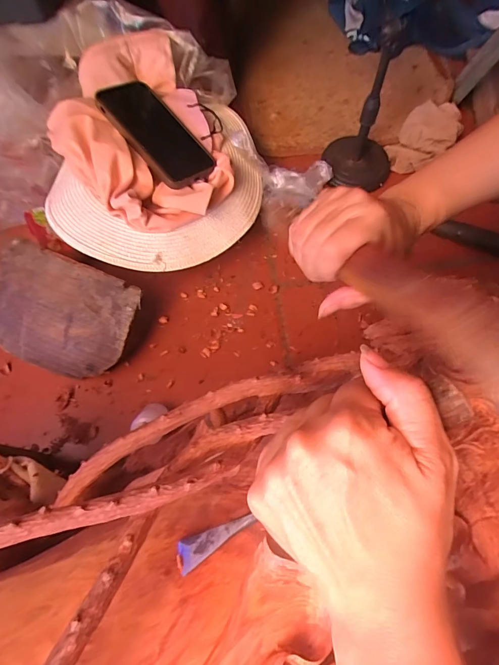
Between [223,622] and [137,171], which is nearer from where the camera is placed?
[223,622]

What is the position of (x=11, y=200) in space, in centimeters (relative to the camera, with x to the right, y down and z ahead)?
(-35.1, -19.5, 55.7)

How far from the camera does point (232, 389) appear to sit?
0.814 feet

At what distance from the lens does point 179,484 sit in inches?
7.37

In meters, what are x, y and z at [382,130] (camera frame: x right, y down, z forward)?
(0.228, -0.347, 0.648)

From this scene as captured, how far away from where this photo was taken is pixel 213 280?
0.55 m

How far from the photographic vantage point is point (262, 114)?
66.1cm

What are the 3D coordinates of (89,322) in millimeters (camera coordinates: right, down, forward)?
(-196, -12, 463)

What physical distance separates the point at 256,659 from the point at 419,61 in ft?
2.97

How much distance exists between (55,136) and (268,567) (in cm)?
50.1

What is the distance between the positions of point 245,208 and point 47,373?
1.111 ft

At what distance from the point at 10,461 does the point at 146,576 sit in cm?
19.1

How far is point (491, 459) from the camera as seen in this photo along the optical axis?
0.23 metres

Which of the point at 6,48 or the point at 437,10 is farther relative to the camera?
the point at 437,10

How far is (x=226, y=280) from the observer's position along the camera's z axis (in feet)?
1.81

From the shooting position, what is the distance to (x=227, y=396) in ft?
0.81

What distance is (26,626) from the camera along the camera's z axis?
18.5 centimetres

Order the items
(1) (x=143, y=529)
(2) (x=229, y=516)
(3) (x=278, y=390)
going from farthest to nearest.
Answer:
(3) (x=278, y=390), (2) (x=229, y=516), (1) (x=143, y=529)

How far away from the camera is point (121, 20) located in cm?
53.8

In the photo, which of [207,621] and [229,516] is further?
[229,516]

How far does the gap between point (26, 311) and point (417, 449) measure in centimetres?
47.7

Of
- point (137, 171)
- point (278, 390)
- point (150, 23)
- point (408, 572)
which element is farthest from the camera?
point (150, 23)

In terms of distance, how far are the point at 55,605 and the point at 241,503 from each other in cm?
10.6
